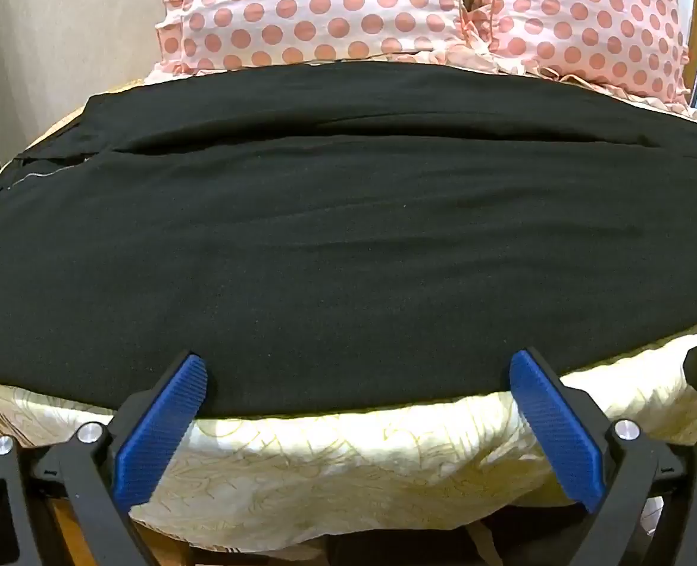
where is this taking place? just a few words on a bed, indoors
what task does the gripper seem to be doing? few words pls handling or spreading black cloth
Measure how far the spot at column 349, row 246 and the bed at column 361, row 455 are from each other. 8.5 cm.
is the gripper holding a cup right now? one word No
